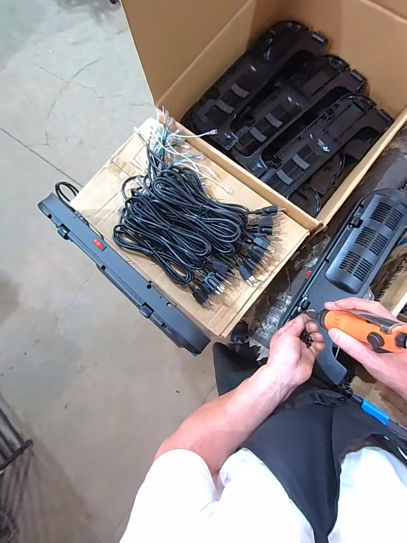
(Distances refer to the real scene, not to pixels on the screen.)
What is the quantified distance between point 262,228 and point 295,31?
2.156ft

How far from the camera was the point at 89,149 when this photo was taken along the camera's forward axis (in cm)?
164.7

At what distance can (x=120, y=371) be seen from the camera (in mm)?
1503

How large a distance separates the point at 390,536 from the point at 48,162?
2.146 metres

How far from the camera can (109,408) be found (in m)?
1.462

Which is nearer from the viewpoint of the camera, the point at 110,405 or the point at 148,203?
the point at 148,203

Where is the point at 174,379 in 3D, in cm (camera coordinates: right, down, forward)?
(-19.5, 71.6, 140.5)

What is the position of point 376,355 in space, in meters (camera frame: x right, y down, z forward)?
(0.251, 0.122, 0.306)

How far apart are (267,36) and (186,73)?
31.7 cm

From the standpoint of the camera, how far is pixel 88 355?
1.517m

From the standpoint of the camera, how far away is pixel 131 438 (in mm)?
1362

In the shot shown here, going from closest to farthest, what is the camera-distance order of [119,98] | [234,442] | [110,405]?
[234,442], [110,405], [119,98]

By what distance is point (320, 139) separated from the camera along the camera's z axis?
2.153 feet

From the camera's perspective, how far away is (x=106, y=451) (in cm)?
137.9

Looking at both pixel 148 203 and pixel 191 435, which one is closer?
pixel 191 435

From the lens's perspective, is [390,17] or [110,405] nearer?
[390,17]

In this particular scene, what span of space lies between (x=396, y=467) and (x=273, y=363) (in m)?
0.189

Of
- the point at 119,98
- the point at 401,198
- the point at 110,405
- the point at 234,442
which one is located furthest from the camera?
the point at 119,98

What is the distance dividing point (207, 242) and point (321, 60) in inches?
27.59

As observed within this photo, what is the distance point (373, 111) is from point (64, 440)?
2.366 metres

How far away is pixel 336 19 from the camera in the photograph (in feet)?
2.036

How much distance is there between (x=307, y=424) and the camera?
0.328 metres

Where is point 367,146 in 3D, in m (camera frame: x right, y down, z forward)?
(0.527, -0.401, 0.677)
